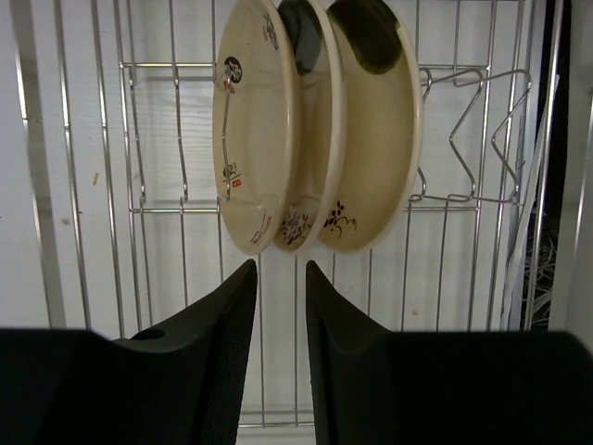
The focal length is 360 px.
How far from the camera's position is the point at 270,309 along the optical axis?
1.073 feet

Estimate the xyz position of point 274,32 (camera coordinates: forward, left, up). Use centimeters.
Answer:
(16.9, 1.0, 9.1)

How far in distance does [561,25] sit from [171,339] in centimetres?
37.7

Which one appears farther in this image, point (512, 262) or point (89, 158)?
point (512, 262)

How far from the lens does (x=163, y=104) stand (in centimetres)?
29.5

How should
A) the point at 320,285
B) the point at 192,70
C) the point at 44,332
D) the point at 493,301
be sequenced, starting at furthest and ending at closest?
the point at 493,301 > the point at 192,70 > the point at 320,285 > the point at 44,332

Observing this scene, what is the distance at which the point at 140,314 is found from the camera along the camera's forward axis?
0.325 m

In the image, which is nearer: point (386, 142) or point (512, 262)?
point (386, 142)

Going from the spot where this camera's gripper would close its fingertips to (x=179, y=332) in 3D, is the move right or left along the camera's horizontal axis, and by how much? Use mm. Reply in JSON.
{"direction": "left", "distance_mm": 19}

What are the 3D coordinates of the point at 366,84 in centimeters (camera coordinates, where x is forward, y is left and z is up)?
(20.7, -4.0, 8.2)

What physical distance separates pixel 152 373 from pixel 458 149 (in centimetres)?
31.6

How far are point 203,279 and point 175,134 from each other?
126 mm

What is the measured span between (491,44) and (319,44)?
7.90 inches

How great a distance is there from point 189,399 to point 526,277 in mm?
352

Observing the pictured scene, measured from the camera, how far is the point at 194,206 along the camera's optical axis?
31.0 cm

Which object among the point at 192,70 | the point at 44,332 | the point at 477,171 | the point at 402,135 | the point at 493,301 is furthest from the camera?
the point at 493,301

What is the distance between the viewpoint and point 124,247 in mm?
315

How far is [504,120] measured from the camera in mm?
304

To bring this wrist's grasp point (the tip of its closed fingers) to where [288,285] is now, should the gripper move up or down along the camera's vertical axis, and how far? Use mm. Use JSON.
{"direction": "down", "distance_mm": 34}

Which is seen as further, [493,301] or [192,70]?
[493,301]

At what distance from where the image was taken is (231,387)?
9.5cm

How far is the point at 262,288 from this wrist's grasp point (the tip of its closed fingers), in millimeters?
180

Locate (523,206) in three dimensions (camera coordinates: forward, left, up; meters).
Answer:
(0.318, -0.200, 0.019)

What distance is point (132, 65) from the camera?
28.9cm

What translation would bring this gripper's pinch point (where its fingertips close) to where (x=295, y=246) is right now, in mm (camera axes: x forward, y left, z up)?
(57, -5, 6)

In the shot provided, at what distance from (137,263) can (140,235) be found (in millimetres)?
26

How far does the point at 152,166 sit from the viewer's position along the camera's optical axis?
304 mm
